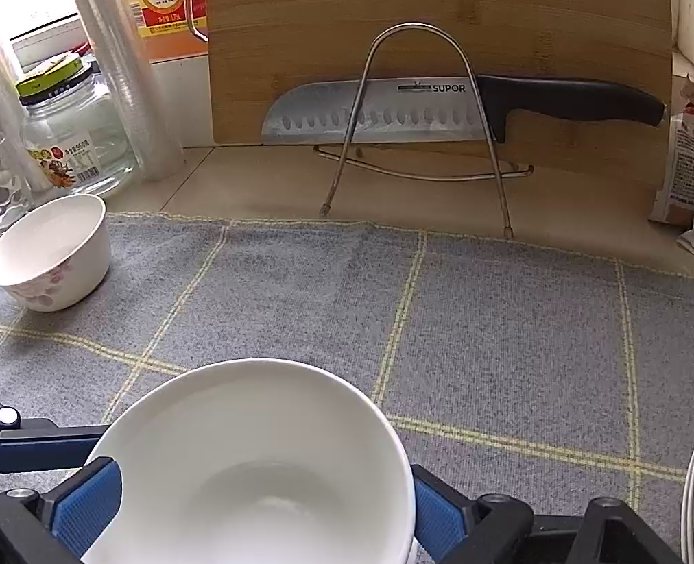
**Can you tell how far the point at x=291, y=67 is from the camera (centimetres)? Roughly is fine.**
37 cm

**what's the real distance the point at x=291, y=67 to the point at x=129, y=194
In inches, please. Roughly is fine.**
9 in

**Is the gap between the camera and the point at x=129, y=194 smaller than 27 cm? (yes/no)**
no

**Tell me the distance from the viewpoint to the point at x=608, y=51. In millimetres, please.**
293 mm

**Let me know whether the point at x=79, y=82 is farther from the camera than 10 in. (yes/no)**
yes

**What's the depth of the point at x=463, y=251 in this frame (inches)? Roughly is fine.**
14 in

